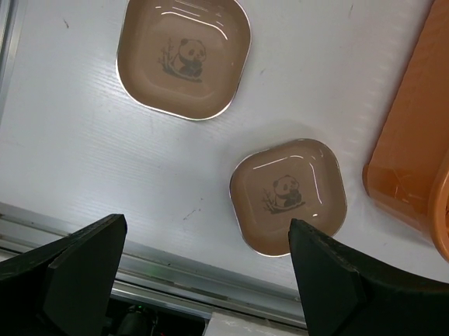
Query: Along the tool's pointing axis, how far past the tip is the orange plastic bin at (415, 172), in mm? Just the number.
Result: 126
Query: For the next grasp on the brown plate at (183, 48), shift left or shift right?
Result: left
Query: Could you estimate how far the brown plate at (183, 48) is from the camera, in mm? Just the number.
Result: 372
Query: left/right distance from the fingertips to the orange plastic bin at (415, 172)
Give it in mm. Just the number. Positive means right.
Result: 204
